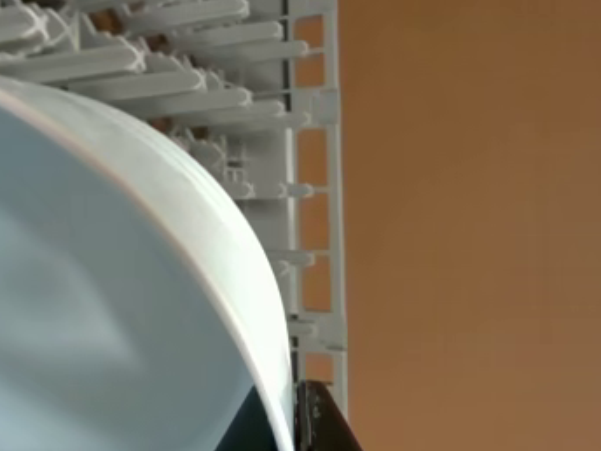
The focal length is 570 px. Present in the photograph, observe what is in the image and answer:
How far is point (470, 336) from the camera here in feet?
1.948

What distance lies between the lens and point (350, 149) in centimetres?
63.2

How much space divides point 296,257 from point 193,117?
14.5 centimetres

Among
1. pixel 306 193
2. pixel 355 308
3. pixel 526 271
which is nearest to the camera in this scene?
pixel 306 193

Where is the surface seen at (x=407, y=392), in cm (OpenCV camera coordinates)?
(11.5, 17.8, 61.7)

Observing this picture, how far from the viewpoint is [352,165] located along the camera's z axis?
63.1cm

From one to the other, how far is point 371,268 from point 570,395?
229 mm

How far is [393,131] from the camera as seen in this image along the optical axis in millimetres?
615

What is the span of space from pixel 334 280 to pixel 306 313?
0.037 meters

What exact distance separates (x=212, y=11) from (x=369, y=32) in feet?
1.109

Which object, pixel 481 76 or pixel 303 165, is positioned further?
pixel 481 76

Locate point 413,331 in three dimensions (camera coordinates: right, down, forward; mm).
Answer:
(120, 112, 613)

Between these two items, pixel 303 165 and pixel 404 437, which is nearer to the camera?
pixel 303 165

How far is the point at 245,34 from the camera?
37.5cm

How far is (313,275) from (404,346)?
7.60 inches

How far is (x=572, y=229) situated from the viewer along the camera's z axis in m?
0.559

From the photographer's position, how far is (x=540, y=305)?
571 mm

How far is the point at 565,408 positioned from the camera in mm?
567

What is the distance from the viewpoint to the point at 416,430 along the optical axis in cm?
61.6

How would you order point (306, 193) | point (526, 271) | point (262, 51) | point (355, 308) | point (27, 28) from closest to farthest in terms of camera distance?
1. point (27, 28)
2. point (262, 51)
3. point (306, 193)
4. point (526, 271)
5. point (355, 308)

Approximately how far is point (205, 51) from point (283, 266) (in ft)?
0.595

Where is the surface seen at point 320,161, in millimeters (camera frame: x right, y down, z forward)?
(17, -54, 473)

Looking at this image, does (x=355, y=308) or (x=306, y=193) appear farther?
(x=355, y=308)
